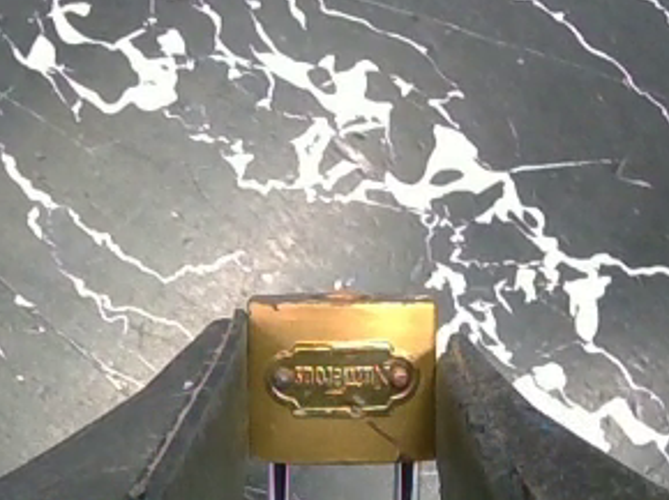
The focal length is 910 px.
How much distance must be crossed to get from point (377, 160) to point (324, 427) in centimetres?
11.5

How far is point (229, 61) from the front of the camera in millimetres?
244

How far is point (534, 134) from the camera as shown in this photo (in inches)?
9.91

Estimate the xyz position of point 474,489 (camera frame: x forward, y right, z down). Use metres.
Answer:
(0.103, 0.016, 0.027)

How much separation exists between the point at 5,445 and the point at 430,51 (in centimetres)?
15.1

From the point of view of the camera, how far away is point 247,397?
0.457 ft

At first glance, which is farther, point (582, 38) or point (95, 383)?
point (582, 38)

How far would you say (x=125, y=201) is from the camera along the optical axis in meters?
0.228

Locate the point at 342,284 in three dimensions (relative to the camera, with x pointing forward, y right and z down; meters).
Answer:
(0.231, 0.002, 0.009)

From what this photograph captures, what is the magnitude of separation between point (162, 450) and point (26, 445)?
0.415ft

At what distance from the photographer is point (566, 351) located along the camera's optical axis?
0.234m

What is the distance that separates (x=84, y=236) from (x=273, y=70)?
0.221ft

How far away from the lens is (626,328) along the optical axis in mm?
239

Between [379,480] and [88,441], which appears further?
[379,480]

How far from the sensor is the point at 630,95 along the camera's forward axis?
0.261 metres

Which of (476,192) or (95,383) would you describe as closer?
(95,383)

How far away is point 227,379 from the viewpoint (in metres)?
0.124

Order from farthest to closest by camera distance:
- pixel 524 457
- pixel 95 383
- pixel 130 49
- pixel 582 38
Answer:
pixel 582 38 > pixel 130 49 > pixel 95 383 > pixel 524 457

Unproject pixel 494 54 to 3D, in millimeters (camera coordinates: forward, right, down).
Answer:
(258, 46, -56)

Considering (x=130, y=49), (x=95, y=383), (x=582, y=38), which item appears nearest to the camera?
(x=95, y=383)

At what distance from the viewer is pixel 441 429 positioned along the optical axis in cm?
13.8

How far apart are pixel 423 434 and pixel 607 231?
5.00 inches

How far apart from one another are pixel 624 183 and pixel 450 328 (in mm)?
67
